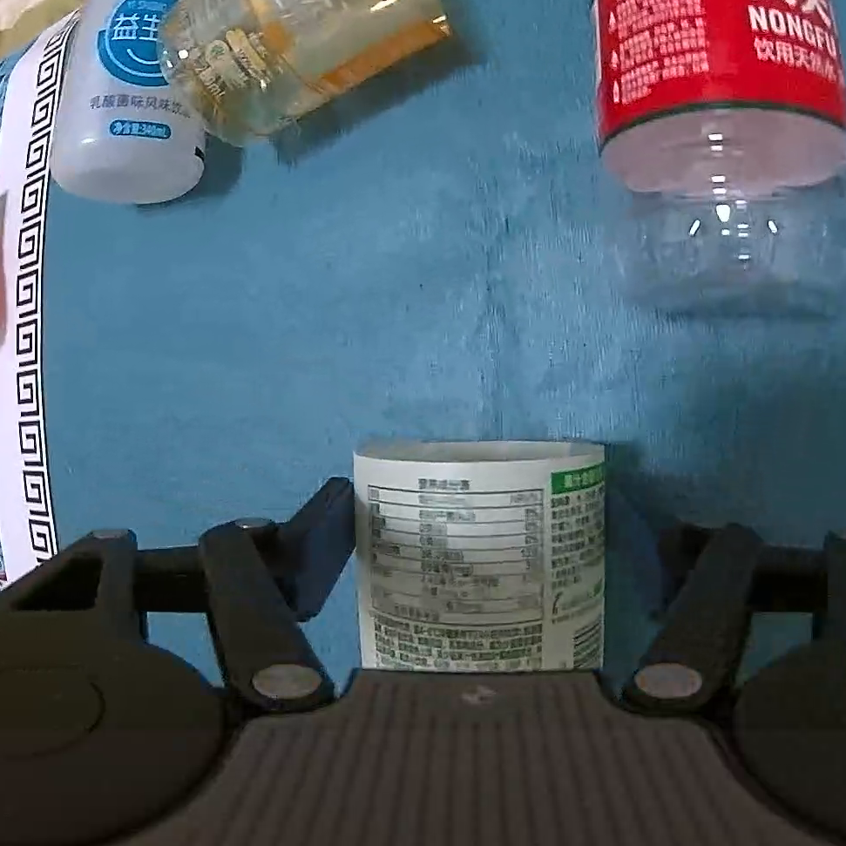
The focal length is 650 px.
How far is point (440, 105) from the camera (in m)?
0.200
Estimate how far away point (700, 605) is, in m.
0.071
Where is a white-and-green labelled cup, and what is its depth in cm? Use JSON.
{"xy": [479, 553], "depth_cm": 11.6}
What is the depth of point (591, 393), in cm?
18.1
